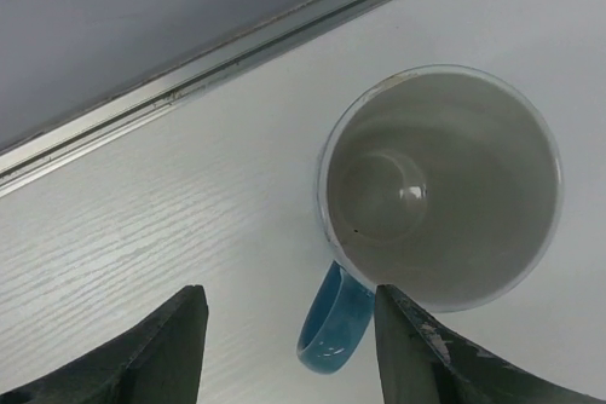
Question: need to line the fingers up with the cup located at (439,180), which way, left or right?
Answer: right

Question: Distance the end effector must still advance to come level with the cup located at (439,180)? Report lengths in cm. Roughly is fine. Leave out the unit.
Answer: 10

